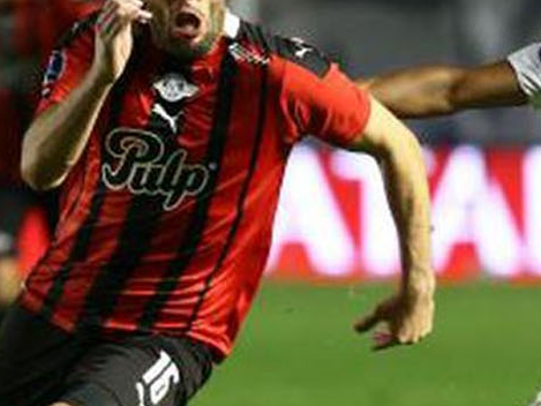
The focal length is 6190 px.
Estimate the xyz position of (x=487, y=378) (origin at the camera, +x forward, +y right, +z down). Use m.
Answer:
(34.74, 1.22, 0.99)

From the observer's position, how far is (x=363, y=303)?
44837 millimetres

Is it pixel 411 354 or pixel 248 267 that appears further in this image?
pixel 411 354

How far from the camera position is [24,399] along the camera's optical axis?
53.0ft

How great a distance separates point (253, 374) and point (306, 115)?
1982 centimetres

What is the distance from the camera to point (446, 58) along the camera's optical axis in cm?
6074

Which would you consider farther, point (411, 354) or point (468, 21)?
point (468, 21)

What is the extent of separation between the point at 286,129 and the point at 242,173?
0.16 m

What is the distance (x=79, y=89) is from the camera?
15.0 m

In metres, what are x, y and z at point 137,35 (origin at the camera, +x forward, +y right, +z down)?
(15.94, -0.34, -0.43)

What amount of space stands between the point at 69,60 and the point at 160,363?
0.90 metres

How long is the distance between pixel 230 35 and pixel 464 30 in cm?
4449

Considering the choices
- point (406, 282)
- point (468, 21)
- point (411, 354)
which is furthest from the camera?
point (468, 21)

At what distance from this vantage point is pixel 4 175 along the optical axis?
27949mm

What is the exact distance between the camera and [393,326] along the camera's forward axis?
1561cm

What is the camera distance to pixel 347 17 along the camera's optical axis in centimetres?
6200

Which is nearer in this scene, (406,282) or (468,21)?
(406,282)

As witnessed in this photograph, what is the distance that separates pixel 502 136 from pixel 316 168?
9.87m

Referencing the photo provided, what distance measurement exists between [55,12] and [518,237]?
71.2 ft

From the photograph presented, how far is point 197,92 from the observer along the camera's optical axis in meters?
15.9

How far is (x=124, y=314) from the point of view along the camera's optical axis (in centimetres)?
1616

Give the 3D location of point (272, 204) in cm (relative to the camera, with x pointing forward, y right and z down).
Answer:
(1639, 1, 0)

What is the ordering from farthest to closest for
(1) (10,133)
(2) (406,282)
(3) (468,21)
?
(3) (468,21)
(1) (10,133)
(2) (406,282)
